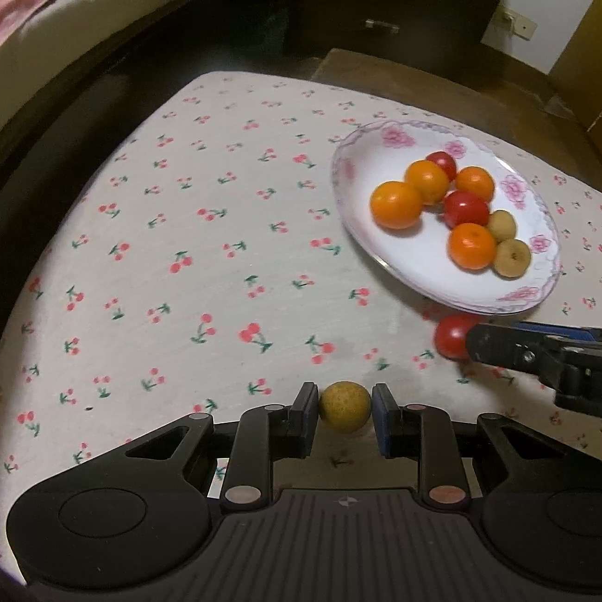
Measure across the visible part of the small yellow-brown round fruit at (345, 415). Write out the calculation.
Physical span ≈ 2.4 cm
Opposite edges: (345, 380), (345, 434)
Apparent span = 434 - 380 = 54 px
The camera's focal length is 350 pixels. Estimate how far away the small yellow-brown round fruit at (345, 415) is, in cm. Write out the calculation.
Depth = focal length · physical span / apparent span = 350 · 2.4 / 54 = 15.6 cm
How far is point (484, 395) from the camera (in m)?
0.206
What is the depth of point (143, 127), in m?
0.244
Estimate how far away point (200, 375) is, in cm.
17.4
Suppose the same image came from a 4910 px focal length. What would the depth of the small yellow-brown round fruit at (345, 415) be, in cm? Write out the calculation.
Depth = focal length · physical span / apparent span = 4910 · 2.4 / 54 = 218.2 cm
